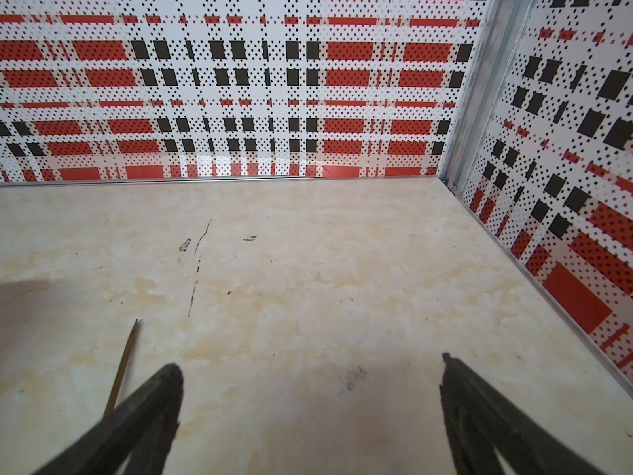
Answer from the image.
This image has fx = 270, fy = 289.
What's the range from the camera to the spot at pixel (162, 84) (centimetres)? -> 40.1 centimetres
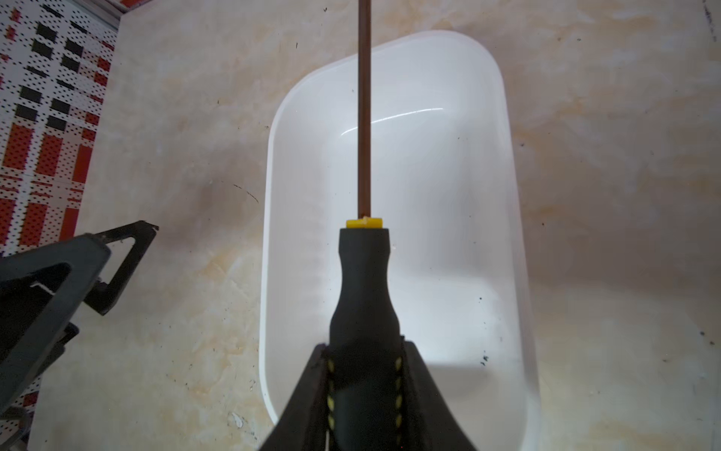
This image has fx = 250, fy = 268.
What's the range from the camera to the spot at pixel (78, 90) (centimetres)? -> 48.6 centimetres
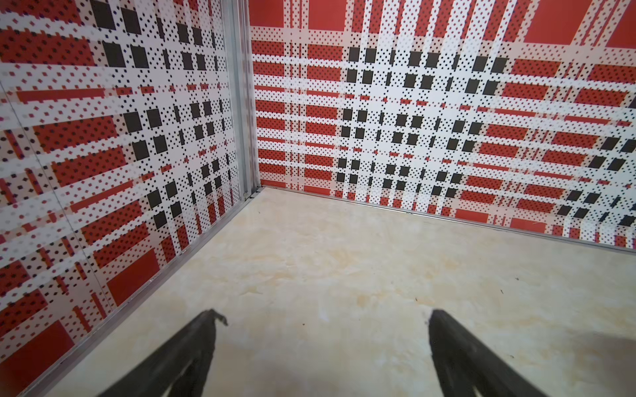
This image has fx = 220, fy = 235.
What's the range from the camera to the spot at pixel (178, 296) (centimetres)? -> 26.6 centimetres
